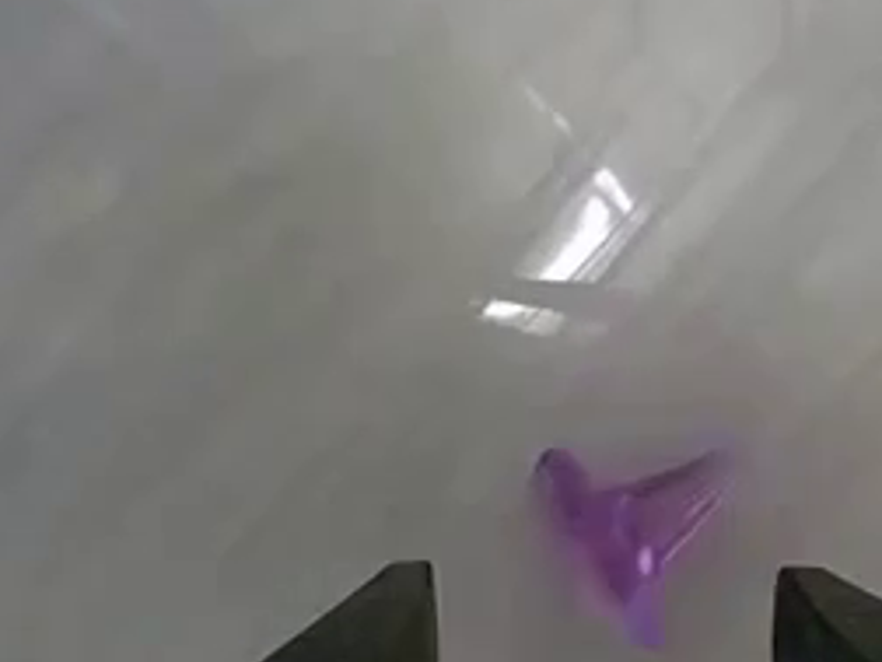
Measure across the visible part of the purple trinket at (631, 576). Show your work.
True size ≈ 1.8 cm
Endpoints: (631, 481), (631, 635)
Size in pixels = 635 - 481 = 154 px
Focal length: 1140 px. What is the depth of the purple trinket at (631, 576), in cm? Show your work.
Distance from the camera = focal length × true size / size in pixels = 1140 × 1.8 / 154 = 13.3 cm
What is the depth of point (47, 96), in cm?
10.9
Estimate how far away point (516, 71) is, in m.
0.117
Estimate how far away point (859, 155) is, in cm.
12.6
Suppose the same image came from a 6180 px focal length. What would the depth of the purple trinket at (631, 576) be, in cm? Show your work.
Distance from the camera = focal length × true size / size in pixels = 6180 × 1.8 / 154 = 72.2 cm
